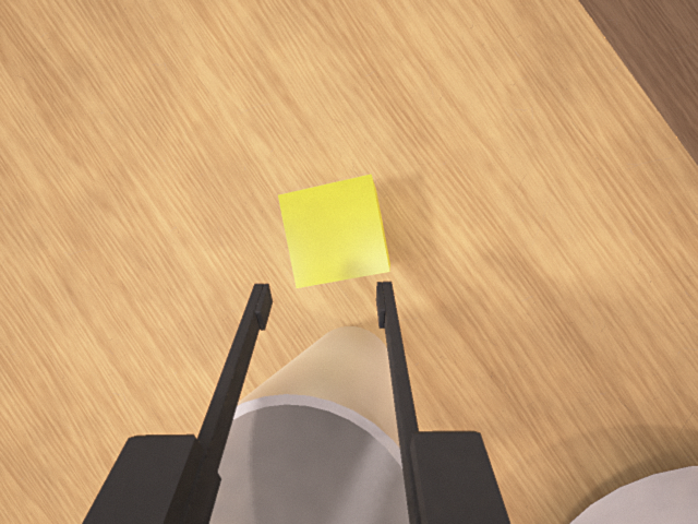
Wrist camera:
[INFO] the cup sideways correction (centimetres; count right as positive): -0.7
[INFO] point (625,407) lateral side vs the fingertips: right
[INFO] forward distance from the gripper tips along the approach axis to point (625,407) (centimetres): 1.1
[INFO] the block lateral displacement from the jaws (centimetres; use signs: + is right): +0.3
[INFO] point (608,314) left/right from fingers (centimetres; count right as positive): +15.9
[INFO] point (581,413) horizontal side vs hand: right
